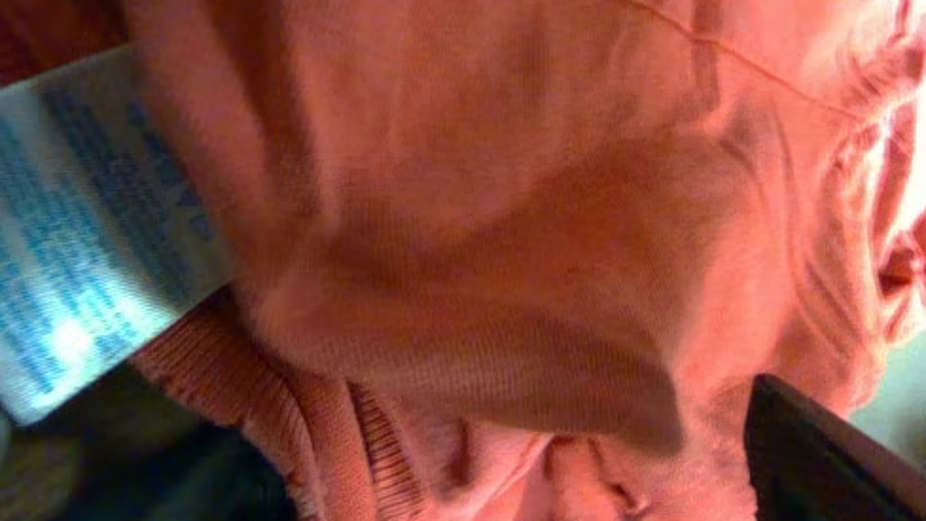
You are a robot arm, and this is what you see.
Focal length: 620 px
Q1. Need the vertical delta between the gripper's pointing axis and the red cloth located at <584, 97> in tool coordinates.
1. down 3.8 cm
2. up 3.8 cm
A1. 2.

Q2. sideways offset the white care label located at <71, 251> vs gripper
1. right 5.3 cm
2. left 5.3 cm
A2. 2.

Q3. What forward distance along the gripper's pointing direction separates the fingertips from the red cloth located at <584, 97>?
1. 17.8 cm
2. 10.6 cm
3. 6.3 cm
4. 3.8 cm
A3. 4.

Q4. In which direction and by how much should the end effector translate sideways to align with the red cloth located at <584, 97>?
A4. right 1.1 cm

Q5. Up or down, in the image from the gripper's camera, to point the fingers at the white care label located at <71, 251>?
1. up
2. down
A5. 1.

